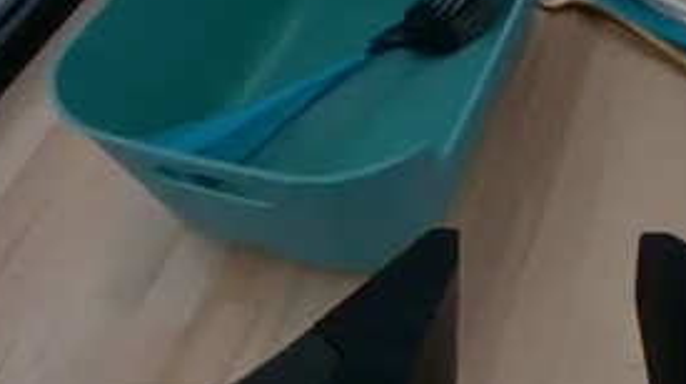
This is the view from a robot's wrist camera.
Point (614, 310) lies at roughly 29 centimeters from the camera.
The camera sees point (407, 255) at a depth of 10 centimeters.
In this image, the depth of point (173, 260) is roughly 34 centimeters.
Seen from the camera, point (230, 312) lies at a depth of 32 centimeters.
